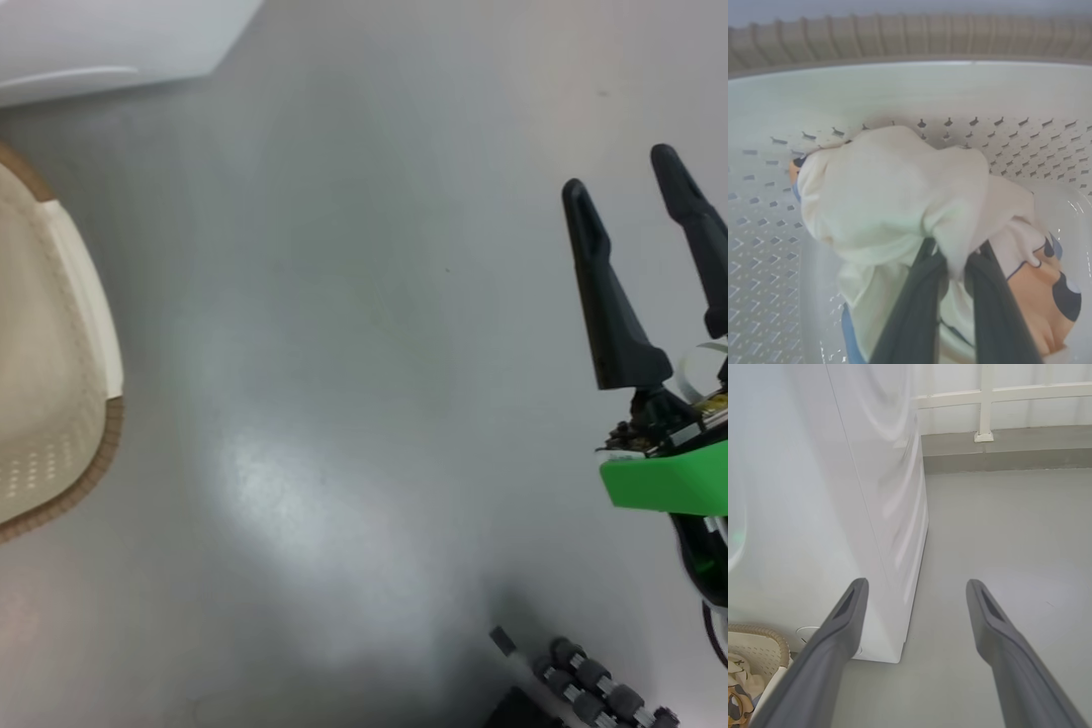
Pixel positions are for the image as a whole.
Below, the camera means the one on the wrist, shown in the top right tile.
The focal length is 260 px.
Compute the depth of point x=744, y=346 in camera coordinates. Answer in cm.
17.2 cm
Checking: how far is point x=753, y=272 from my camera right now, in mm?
186 mm
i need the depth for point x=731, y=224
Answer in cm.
17.3 cm
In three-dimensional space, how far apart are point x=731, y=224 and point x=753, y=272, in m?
0.037 m
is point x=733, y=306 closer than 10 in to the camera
yes
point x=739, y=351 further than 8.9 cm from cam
yes
